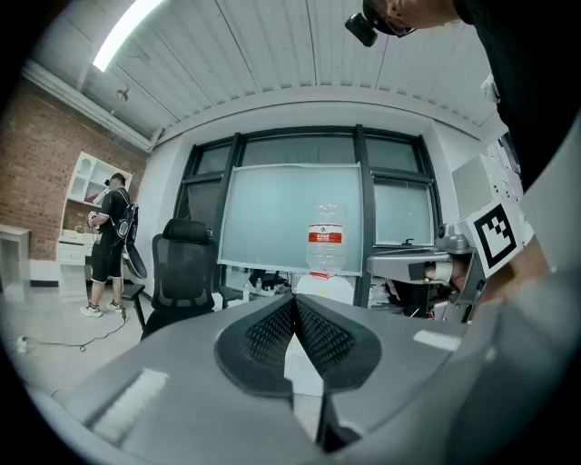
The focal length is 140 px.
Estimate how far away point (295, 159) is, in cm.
158.9
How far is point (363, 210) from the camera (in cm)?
126.5
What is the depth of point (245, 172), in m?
1.624
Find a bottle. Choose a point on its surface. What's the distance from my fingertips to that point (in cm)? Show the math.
Where the fingertips would meet: at (301, 292), depth ≈ 11.0 cm
Bottle: at (328, 228), depth ≈ 71.7 cm
Ahead = object depth − fingertip depth = 71.7 − 11.0 = 60.7 cm
Right of the fingertips ≈ 18.4 cm
Down from the fingertips ≈ -5.8 cm
Total distance = √(ahead² + right² + down²) = √(60.7² + 18.4² + (-5.8)²) = 63.7 cm
